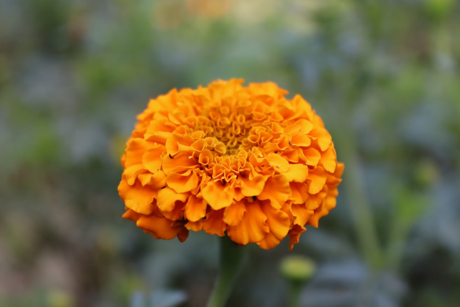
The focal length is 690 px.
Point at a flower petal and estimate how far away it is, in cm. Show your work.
Location: (274, 226)
Endpoints: (272, 248), (276, 209)
Size in the image = sqrt((276 - 272)^2 + (248 - 209)^2) = 39 px
True size: about 1.1 cm
Depth = focal length * true size / size in the image = 690 * 1.1 / 39 = 19.5 cm
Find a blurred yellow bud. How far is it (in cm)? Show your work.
Location: (297, 268)
Endpoints: (280, 266), (314, 269)
Size in the image = sqrt((314 - 280)^2 + (269 - 266)^2) = 34 px
True size: about 1.4 cm
Depth = focal length * true size / size in the image = 690 * 1.4 / 34 = 28.4 cm
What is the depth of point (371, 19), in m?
0.33
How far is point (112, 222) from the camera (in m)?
0.41
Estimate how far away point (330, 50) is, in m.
0.32
